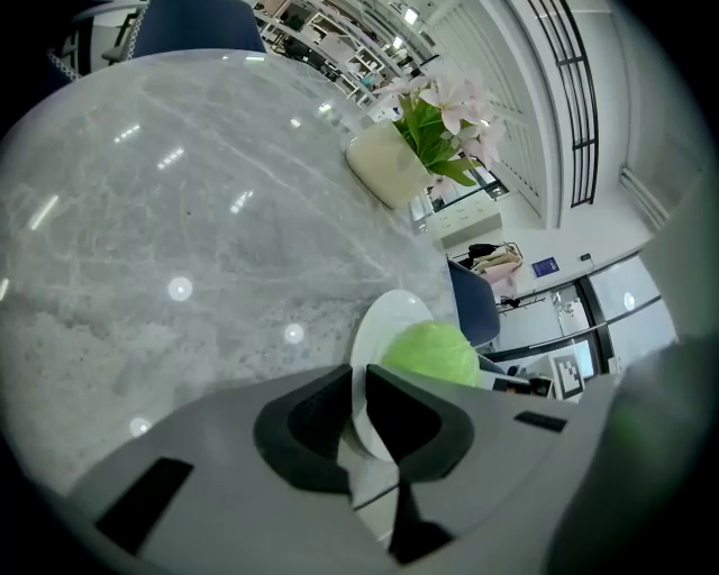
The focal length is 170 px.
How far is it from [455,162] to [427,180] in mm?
51

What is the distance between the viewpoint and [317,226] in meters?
0.129

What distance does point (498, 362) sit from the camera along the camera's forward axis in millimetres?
2366

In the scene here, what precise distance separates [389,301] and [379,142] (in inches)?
7.40

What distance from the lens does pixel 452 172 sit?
0.204m

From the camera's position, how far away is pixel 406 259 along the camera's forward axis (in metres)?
0.234

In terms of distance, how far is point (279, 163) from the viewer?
0.384ft

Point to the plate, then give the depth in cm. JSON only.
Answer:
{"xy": [375, 338], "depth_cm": 12.7}

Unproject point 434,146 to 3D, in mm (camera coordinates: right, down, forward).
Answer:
(92, -170, 164)

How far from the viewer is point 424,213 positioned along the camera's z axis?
43.3cm

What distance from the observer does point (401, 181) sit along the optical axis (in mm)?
201

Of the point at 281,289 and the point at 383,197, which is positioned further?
the point at 383,197

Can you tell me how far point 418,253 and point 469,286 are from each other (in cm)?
52.1

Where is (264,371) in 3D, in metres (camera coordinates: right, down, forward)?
(-0.047, 0.043, 0.072)

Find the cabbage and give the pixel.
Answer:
[434,350]

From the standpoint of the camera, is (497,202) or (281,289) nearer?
(281,289)

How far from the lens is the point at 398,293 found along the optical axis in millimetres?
150

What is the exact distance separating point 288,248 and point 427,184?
0.224 m

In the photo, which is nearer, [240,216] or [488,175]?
[240,216]
